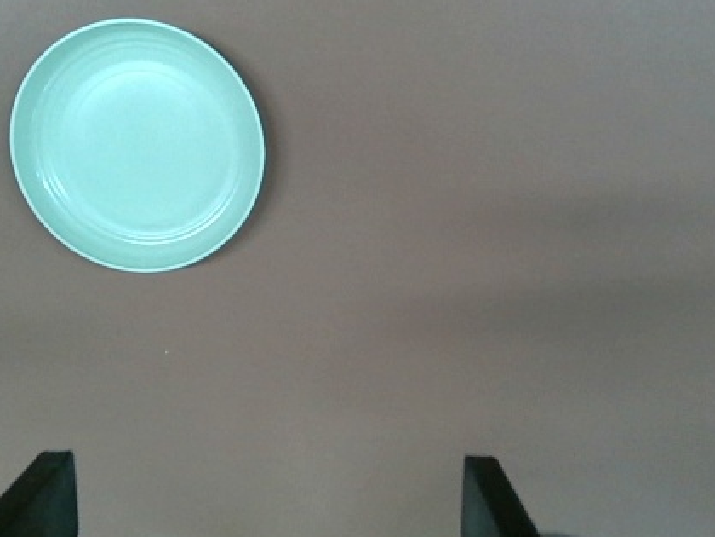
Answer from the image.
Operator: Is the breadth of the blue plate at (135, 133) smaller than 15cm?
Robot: Nope
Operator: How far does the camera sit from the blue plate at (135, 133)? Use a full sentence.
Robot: The distance from the camera to the blue plate at (135, 133) comes out to 53.1cm.
